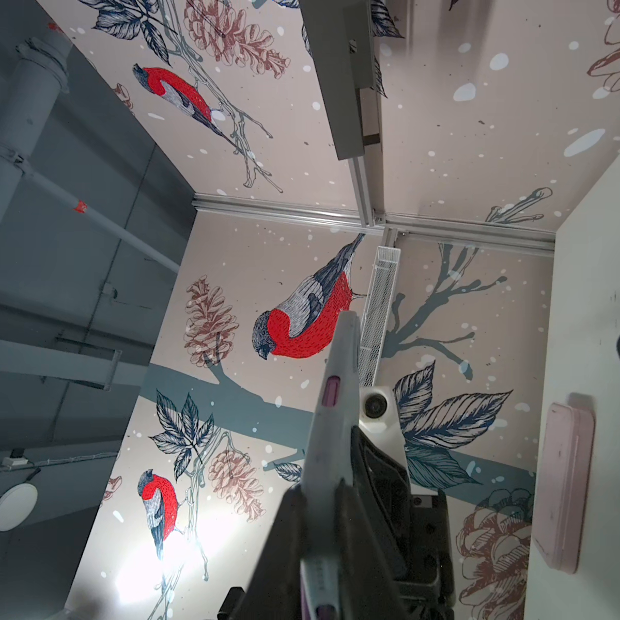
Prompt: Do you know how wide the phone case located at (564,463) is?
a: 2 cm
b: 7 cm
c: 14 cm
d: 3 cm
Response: b

